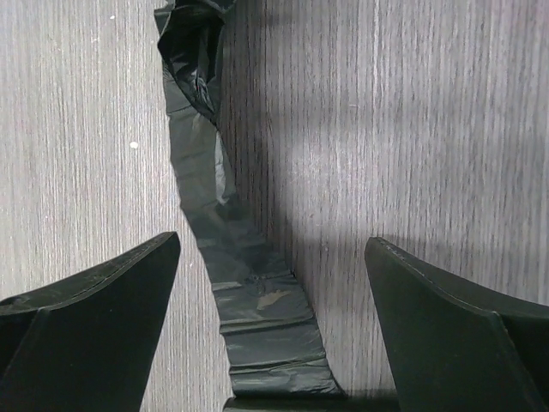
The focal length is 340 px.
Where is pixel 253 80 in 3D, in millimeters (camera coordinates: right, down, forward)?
(-12, -65, 175)

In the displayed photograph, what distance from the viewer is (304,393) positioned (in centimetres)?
17.6

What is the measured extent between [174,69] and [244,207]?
0.075m

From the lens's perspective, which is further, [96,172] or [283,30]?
[96,172]

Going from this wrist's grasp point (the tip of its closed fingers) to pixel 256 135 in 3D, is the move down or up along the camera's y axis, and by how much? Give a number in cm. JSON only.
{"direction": "up", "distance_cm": 5.5}

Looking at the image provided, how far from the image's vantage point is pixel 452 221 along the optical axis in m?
0.146

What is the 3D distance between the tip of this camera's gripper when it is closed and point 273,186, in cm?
3.8

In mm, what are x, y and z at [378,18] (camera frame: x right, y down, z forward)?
(47, -85, 151)

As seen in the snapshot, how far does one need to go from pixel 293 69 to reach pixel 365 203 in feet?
0.246

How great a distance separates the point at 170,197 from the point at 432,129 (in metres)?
0.145

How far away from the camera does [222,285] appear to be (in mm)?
188

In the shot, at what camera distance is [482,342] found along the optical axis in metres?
0.067

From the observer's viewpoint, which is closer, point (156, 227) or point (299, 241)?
point (299, 241)

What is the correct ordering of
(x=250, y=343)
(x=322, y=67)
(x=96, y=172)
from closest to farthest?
(x=322, y=67) → (x=250, y=343) → (x=96, y=172)

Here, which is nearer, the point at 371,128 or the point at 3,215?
the point at 371,128

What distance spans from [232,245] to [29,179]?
178 mm

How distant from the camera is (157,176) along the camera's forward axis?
0.662 feet

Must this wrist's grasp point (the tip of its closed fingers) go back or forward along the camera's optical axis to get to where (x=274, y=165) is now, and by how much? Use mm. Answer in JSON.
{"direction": "forward", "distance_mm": 25}

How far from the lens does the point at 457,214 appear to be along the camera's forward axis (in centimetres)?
14.5

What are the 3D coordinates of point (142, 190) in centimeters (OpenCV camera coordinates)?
(-8.2, -0.9, 20.7)

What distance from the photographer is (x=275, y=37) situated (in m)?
0.169

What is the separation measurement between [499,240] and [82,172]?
0.242m

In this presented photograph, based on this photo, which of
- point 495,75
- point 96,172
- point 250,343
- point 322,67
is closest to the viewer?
point 495,75

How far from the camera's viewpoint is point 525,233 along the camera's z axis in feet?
0.447

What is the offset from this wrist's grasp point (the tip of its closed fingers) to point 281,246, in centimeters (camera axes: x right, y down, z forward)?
(0.6, 0.3, 2.6)

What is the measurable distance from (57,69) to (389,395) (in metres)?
0.283

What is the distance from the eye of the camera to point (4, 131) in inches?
9.86
